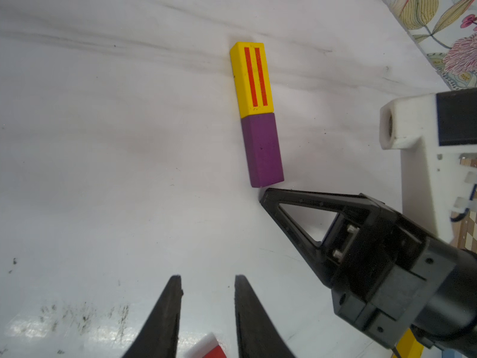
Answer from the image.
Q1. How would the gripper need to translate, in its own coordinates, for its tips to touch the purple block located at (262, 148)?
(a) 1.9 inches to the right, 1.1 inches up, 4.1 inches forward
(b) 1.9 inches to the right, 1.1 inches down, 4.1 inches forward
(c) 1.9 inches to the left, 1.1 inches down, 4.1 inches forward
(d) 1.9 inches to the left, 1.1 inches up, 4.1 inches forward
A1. a

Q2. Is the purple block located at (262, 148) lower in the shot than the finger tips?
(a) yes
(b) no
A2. b

